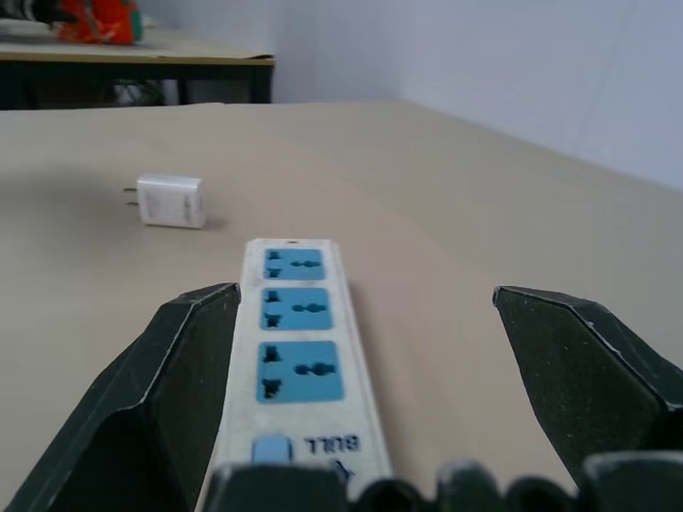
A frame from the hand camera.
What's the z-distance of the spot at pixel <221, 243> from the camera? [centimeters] Looks like 33.1 centimeters.
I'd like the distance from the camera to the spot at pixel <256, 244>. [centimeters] 27.2 centimeters.
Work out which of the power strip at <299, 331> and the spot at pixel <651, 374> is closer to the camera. Pretty sure it's the spot at pixel <651, 374>.
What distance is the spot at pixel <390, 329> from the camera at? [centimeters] Roughly 26.1 centimeters.
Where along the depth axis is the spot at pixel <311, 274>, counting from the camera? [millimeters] Maybe 249 millimeters.
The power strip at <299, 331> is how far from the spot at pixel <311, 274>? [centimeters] My estimate is 5.1 centimeters.
